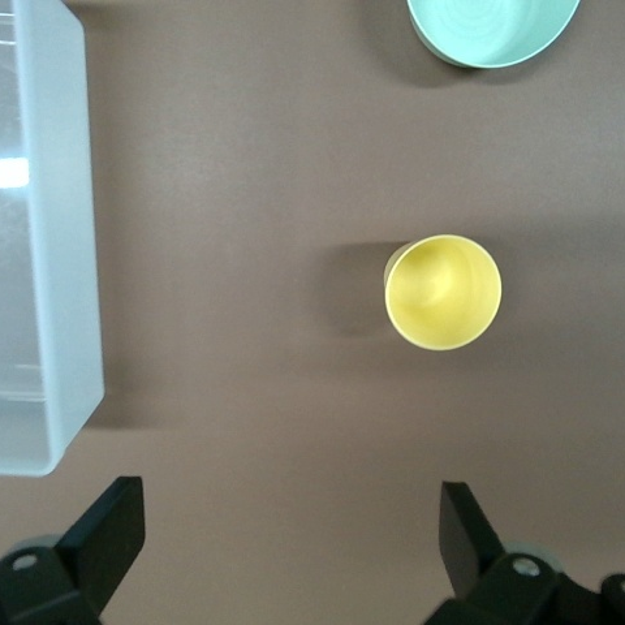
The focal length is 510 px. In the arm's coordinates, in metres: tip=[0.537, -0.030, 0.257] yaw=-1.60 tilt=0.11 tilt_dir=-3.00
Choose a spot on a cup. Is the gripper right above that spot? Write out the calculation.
Cup: pixel (443, 292)
Spot straight below the gripper: (306, 333)
Error right in the picture ≈ 0.112 m
Error up in the picture ≈ 0.033 m
Picture right, in the arm's axes = (cos(yaw), sin(yaw)) = (cos(-1.60), sin(-1.60)) = (-0.029, -1.000)
Picture up, in the arm's axes = (-sin(yaw), cos(yaw)) = (1.000, -0.029)
Move = error right · picture right + error up · picture up = 0.112 · (-0.029, -1.000) + 0.033 · (1.000, -0.029) = (0.030, -0.113) m
Goal = tip + move = (0.537, -0.030) + (0.030, -0.113) = (0.567, -0.143) m
Distance to move = √(0.030² + (-0.113)²) = 0.117 m
Lined up (within 0.02 m)? 0.117 ≥ 0.02, so no
